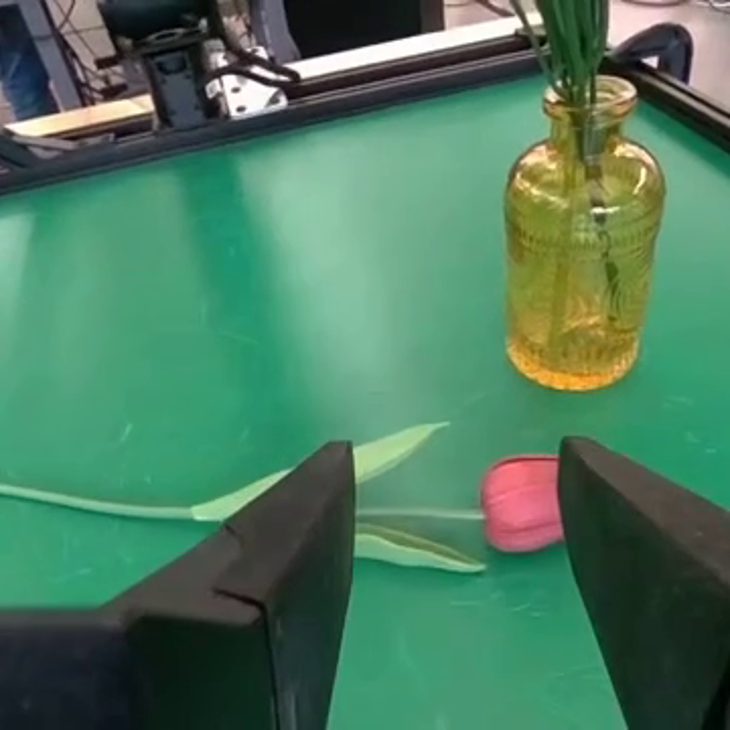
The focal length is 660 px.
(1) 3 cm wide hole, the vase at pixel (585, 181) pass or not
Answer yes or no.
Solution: no
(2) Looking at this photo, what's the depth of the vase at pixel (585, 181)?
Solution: 23.9 cm
